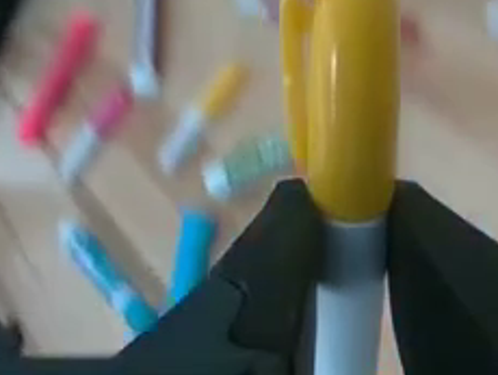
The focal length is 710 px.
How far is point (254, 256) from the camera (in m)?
0.079
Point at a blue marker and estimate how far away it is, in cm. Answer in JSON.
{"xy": [79, 243], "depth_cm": 48.5}
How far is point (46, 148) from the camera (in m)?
0.564
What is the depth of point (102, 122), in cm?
51.2
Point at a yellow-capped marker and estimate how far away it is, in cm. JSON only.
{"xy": [219, 94], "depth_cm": 43.5}
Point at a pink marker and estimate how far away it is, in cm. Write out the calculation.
Position in the image: (59, 72)
Edge pixels: (24, 141), (90, 17)
Apparent span = √((90 − 24)² + (141 − 17)²) = 140 px
True span ≈ 11.7 cm
Depth = focal length × true span ÷ apparent span = 710 × 11.7 ÷ 140 = 59.3 cm
